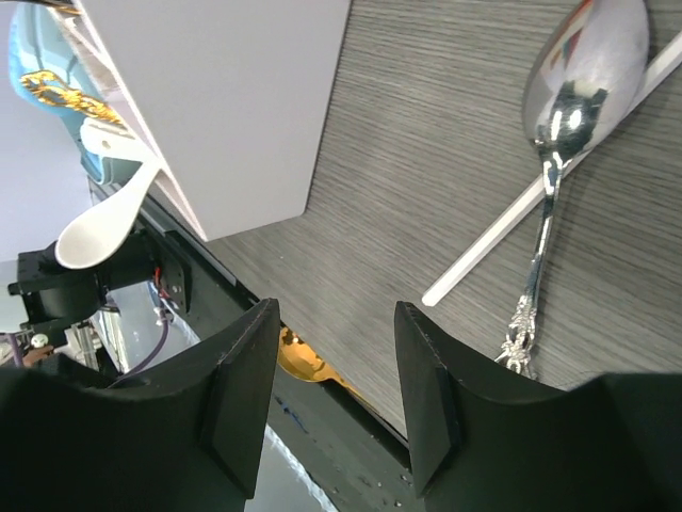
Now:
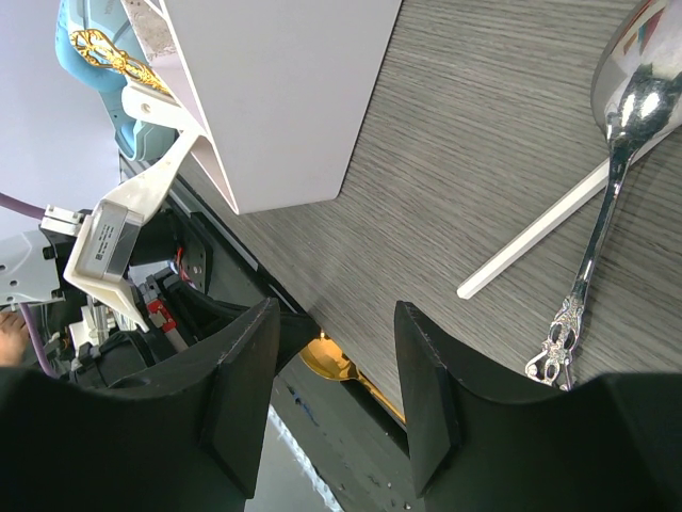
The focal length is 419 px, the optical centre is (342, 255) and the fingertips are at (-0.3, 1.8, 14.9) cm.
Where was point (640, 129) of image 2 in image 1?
[567, 145]
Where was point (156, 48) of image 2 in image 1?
[110, 83]
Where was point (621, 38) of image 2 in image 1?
[548, 55]
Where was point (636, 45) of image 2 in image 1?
[561, 60]
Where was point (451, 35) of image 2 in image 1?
[394, 57]
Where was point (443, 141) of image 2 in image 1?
[397, 157]
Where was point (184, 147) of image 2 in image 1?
[148, 177]
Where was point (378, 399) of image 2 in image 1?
[362, 403]
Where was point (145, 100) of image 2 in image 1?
[104, 137]
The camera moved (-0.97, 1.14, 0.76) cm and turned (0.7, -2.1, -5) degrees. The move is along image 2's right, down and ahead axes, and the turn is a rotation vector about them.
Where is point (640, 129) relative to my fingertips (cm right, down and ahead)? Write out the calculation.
Match in image 1: (567, 145)
Lens distortion: small
Without the rotation = (567, 145) rotated by (-0.7, 2.1, 5) degrees = (595, 169)
Shift in x = 595 - 640 = -45 px
Pixels from centre = 595 - 342 = 253 px
Depth = (focal length * move right - pixels from centre * move ahead) / shift = (419 * (-0.97) - 253 * 0.76) / (-45) = (-406.43 - 192.28) / (-45) = -598.71 / (-45) = 13.3 cm
Right of the camera ~ 9.6 cm
Down from the camera ~ -4.1 cm
From the fingertips = (right, down, depth) - fingertips = (9.6, -4.1, 13.3) - (-0.3, 1.8, 14.9) = (9.9, -5.9, -1.6) cm
Between the fingers? no
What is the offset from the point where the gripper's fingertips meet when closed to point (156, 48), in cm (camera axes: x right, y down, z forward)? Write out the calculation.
Match in image 1: (110, 83)
Lens distortion: small
Without the rotation = (110, 83) rotated by (-0.7, 2.1, 5) degrees = (146, 74)
Shift in y = 74 - 48 = 26 px
Pixels from centre = 74 - 255 = -181 px
Depth = (focal length * move down - pixels from centre * move ahead) / shift = (419 * 1.14 - (-181) * 0.76) / 26 = (477.66 - (-137.56)) / 26 = 615.22 / 26 = 23.7 cm
Right of the camera ~ -10.7 cm
Down from the camera ~ -11.9 cm
From the fingertips = (right, down, depth) - fingertips = (-10.7, -11.9, 23.7) - (-0.3, 1.8, 14.9) = (-10.4, -13.7, 8.8) cm
Between the fingers? no
